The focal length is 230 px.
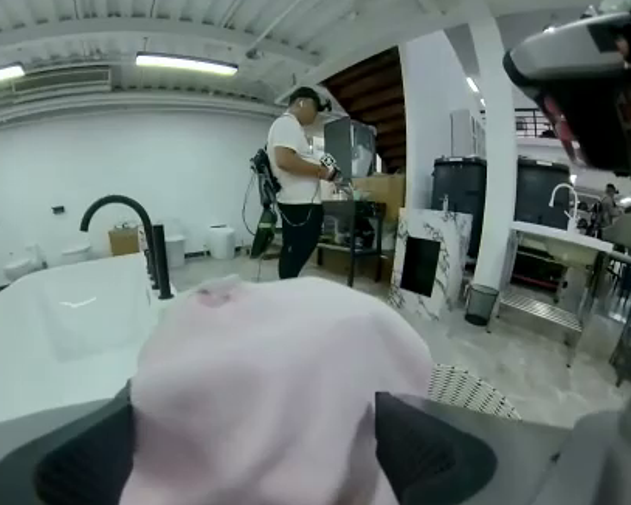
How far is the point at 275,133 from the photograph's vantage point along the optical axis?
1414 millimetres

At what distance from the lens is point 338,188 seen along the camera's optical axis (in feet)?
7.841

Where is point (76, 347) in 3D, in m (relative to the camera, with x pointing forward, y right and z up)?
(0.729, -1.185, -0.457)

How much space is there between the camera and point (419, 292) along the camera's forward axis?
5.988 feet

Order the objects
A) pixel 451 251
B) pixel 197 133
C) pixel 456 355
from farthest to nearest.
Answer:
pixel 197 133
pixel 451 251
pixel 456 355

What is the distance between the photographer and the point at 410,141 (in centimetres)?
241.7

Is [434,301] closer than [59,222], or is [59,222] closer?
[434,301]

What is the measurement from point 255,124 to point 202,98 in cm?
113.6

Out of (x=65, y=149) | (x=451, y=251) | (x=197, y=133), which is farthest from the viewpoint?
(x=197, y=133)

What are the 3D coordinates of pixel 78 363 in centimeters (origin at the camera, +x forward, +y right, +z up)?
(67.4, -111.4, -51.1)

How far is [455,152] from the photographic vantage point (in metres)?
3.096

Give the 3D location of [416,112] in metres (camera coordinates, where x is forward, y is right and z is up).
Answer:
(2.362, 1.105, 1.480)

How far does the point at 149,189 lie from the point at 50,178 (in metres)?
1.506

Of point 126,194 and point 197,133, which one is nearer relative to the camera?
point 126,194

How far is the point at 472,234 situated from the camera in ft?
6.960

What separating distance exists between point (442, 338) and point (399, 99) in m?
3.247

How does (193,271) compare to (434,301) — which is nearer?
(434,301)

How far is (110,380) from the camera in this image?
2.147ft

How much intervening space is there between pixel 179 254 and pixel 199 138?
77.21 inches

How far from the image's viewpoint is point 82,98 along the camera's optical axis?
6.069 ft

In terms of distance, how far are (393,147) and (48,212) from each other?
551.0 cm

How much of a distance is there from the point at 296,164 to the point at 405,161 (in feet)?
10.996

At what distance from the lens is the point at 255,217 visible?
4.268 meters
